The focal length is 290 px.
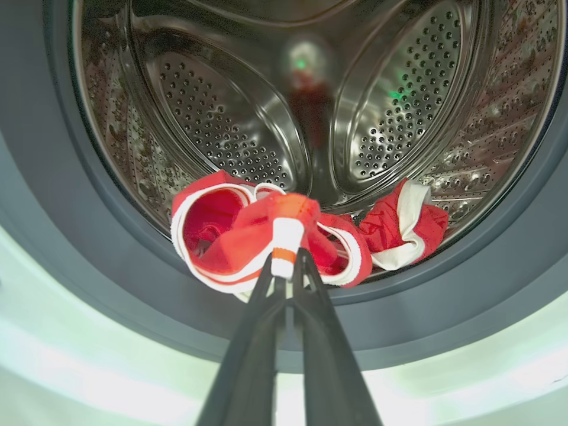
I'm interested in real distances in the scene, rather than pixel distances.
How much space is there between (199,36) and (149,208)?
0.183m

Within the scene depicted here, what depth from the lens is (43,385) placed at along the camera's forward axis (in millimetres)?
177

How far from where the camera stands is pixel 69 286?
14.7cm

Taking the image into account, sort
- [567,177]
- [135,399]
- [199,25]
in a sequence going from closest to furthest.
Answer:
[567,177] → [135,399] → [199,25]

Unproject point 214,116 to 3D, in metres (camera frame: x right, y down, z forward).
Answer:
(-0.082, -0.114, 0.341)

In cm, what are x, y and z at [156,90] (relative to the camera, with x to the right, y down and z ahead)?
(-13.3, -12.8, 30.1)

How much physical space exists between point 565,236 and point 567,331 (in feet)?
0.205

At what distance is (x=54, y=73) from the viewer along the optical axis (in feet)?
0.461

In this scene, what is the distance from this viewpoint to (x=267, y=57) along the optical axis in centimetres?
30.5

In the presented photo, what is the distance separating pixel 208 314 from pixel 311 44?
0.902 ft

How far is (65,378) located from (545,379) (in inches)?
12.18

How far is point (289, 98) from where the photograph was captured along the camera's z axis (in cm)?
33.5

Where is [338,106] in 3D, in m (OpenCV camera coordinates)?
(0.065, -0.127, 0.337)

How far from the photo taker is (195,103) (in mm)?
328

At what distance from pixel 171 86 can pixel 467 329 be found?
0.345 m

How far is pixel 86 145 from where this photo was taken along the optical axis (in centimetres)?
17.6

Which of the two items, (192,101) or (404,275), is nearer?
(404,275)

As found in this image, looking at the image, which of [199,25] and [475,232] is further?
[199,25]

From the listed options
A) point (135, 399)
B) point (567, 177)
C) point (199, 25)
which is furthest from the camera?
point (199, 25)

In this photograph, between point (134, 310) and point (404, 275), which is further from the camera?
point (404, 275)

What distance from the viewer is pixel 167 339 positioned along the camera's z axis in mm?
183

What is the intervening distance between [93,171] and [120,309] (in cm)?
8.5

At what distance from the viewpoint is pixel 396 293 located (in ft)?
0.763
